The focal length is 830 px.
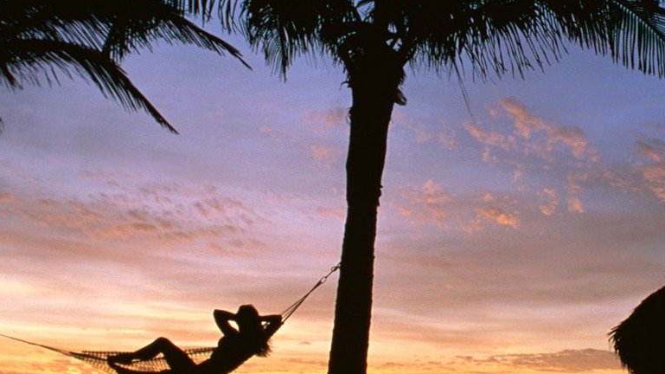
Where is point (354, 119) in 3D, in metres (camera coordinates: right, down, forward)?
(0.23, -0.67, 8.42)

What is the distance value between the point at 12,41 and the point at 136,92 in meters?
1.31

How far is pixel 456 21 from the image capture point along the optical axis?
841 cm

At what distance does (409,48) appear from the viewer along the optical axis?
8.55m

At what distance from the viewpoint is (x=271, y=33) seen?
9166 mm

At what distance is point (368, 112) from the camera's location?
8324 millimetres

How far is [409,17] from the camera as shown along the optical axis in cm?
848

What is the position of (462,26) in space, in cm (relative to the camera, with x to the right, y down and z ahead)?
(133, -164, 849)

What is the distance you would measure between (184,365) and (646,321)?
5035 millimetres

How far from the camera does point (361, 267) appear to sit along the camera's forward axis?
26.2 feet

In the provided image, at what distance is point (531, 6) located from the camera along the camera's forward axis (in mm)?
8228

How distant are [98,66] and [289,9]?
227 cm

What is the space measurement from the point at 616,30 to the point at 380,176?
2783mm

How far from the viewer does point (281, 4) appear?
8464 mm

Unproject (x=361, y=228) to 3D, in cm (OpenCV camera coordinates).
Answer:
(28, 40, 811)

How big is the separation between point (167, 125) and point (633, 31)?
5.04 metres

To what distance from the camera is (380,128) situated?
832 cm

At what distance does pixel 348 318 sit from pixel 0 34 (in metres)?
4.66
